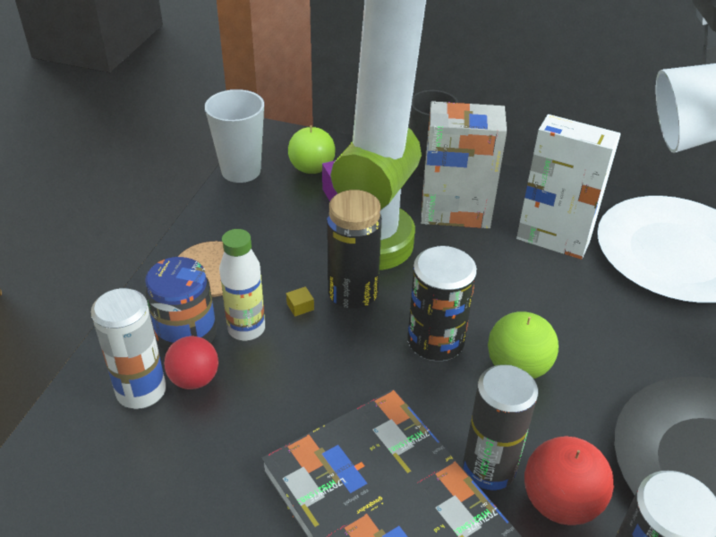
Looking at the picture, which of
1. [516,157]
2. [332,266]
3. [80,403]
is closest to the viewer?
[80,403]

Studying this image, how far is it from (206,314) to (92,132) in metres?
2.080

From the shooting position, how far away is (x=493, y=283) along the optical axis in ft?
3.269

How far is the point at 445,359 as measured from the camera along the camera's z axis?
0.895m

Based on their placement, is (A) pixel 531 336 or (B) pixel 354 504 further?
(A) pixel 531 336

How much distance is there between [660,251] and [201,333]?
0.598 metres

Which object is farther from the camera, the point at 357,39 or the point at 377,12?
the point at 357,39

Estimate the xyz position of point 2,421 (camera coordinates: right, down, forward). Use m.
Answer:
(-0.831, 0.356, 1.858)

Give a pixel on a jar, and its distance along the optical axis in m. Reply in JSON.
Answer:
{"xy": [180, 301], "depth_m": 0.841}

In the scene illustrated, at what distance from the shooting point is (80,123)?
109.46 inches

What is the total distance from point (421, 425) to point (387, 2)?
424 millimetres

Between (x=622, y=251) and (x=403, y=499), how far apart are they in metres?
0.476

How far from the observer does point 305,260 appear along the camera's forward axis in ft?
3.348

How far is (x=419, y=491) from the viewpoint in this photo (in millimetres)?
753

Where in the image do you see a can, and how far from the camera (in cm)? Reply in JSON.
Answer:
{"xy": [440, 302], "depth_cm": 83.3}

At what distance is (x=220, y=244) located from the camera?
103.4cm

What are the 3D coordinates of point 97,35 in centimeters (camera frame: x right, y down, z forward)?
(-96.4, -86.1, 293.8)

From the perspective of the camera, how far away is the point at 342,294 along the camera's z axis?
0.939 metres

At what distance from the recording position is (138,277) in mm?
993
